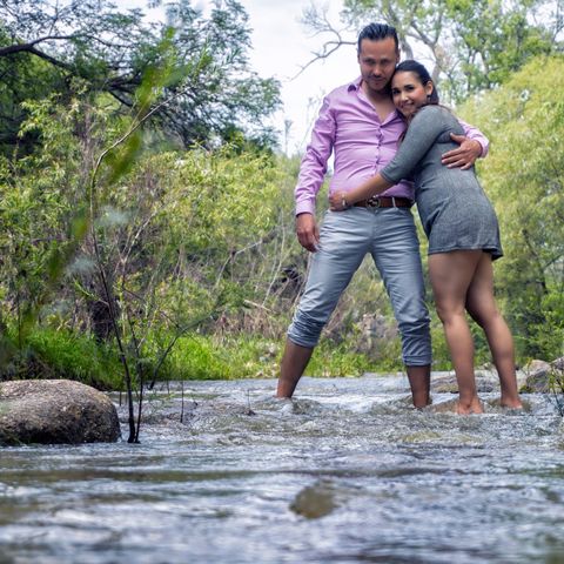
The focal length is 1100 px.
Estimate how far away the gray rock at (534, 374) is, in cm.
923.0
